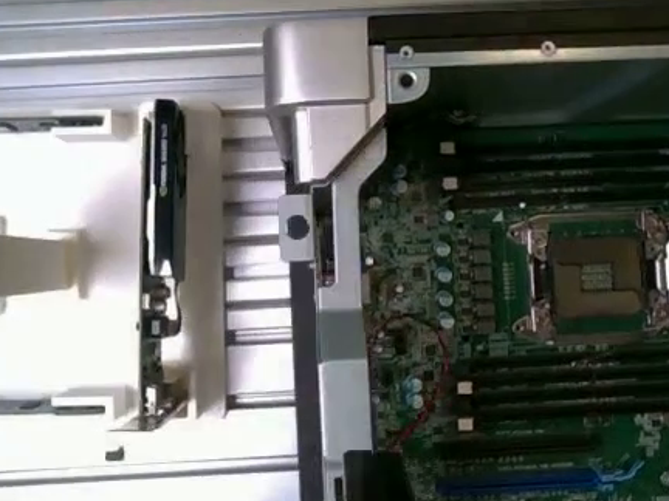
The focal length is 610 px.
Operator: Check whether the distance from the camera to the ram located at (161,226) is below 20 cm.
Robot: no
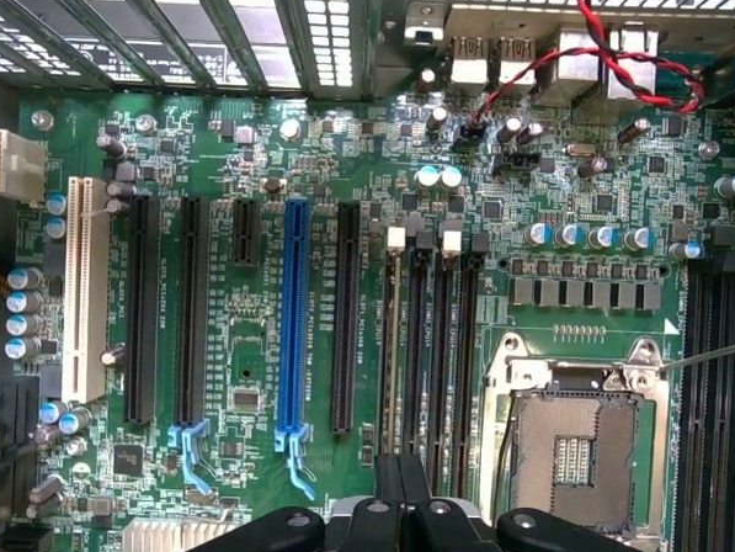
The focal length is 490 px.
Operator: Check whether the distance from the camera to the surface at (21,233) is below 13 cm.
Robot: no
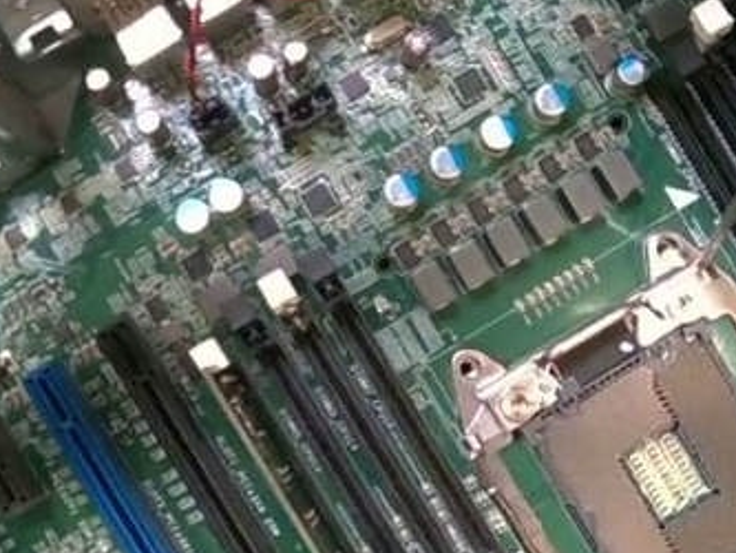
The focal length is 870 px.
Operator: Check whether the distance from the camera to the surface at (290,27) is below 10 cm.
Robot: no
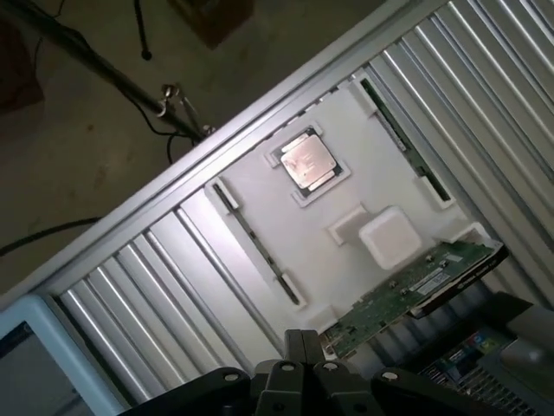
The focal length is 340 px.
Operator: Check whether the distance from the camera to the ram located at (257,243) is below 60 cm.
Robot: yes
